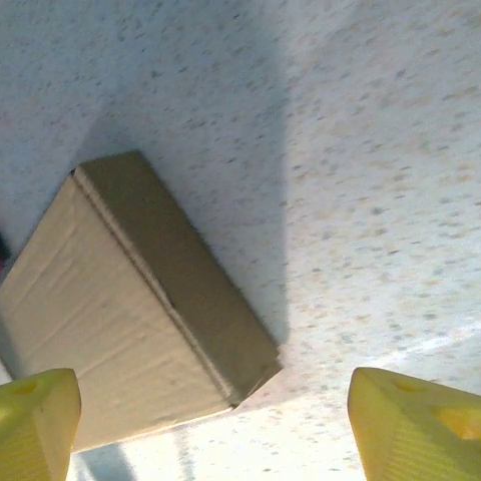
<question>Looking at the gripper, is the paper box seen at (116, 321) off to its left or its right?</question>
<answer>Hmm, left.</answer>
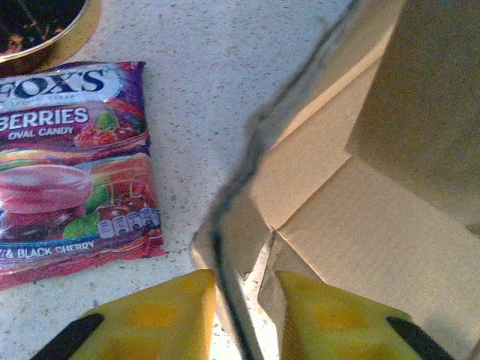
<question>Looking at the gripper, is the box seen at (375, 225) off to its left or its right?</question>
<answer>Hmm, right.</answer>
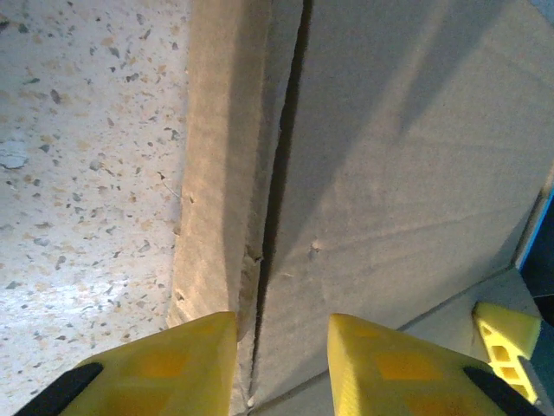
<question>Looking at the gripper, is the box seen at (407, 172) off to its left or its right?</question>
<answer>Hmm, right.</answer>
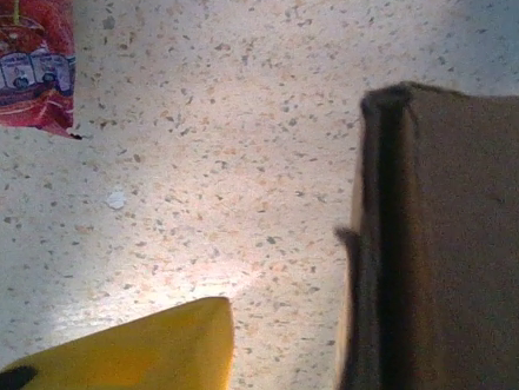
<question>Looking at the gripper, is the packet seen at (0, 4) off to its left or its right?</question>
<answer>Hmm, left.</answer>
